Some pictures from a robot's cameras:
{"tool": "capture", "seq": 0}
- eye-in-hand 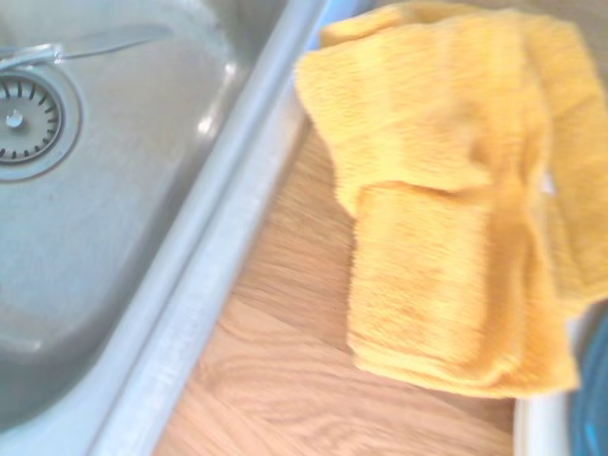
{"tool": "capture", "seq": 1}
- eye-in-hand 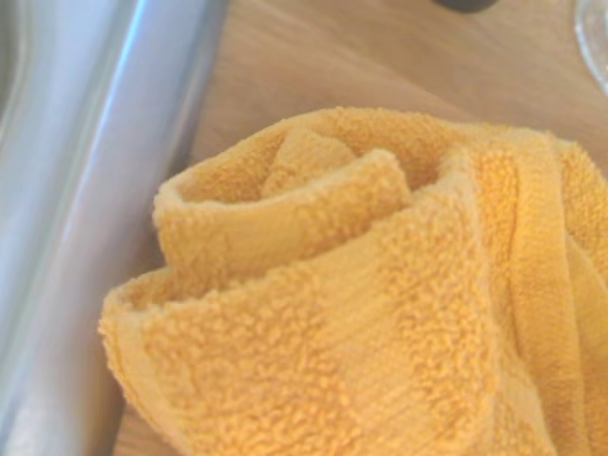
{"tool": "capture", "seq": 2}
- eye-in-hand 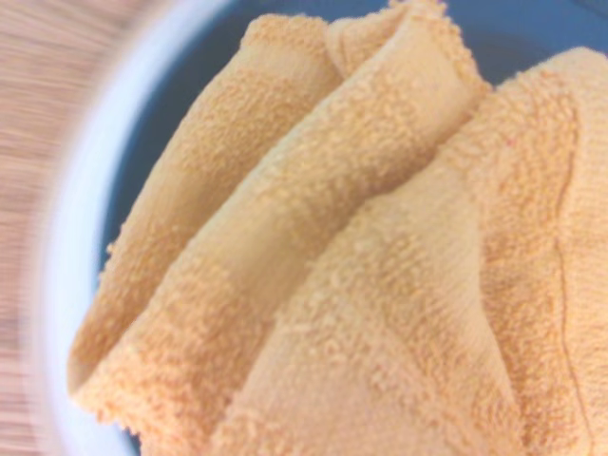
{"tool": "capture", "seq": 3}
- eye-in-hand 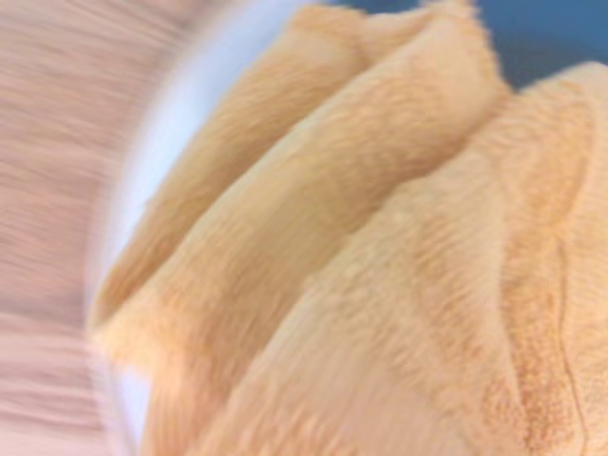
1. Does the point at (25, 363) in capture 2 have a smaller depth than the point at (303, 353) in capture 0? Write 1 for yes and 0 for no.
1
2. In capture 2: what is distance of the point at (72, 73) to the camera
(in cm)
19.2 centimeters
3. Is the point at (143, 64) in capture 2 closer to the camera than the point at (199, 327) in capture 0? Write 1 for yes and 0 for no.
1
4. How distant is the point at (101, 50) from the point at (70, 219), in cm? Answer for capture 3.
5.7 centimeters
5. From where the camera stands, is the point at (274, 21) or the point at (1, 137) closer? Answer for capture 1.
the point at (1, 137)
